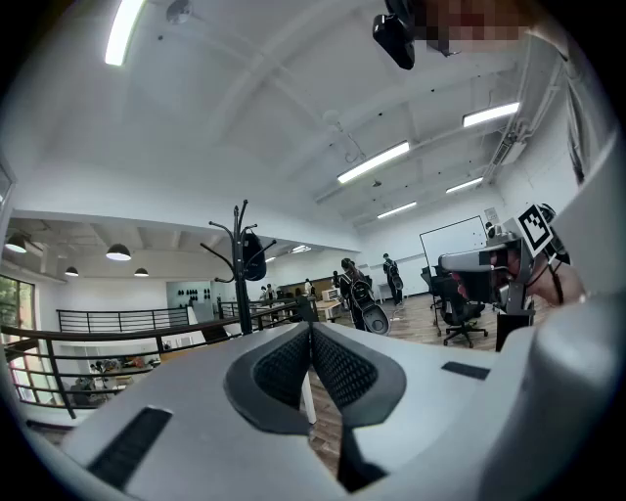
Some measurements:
Operator: How far off is the rack located at (241, 283) from whoever took this picture in meters? A rough figure will do. Number only.
Robot: 0.6
Operator: Farther one, the surface at (334, 133) or the surface at (376, 255)?
Robot: surface at (376, 255)
Operator: Please report the distance between the lens and the surface at (206, 146). (in meters) A rough figure will do. Number only.
Robot: 1.8
Operator: How far away from the viewer does the surface at (270, 148) sit in meters? A rough figure will do. Number only.
Robot: 2.3
Operator: What's the z-distance of the surface at (309, 152) from the camera in meters? A rough figure will do. Number only.
Robot: 2.5
Operator: Quick one: the surface at (403, 167) or the surface at (242, 150), which is farther out from the camera?
Robot: surface at (403, 167)
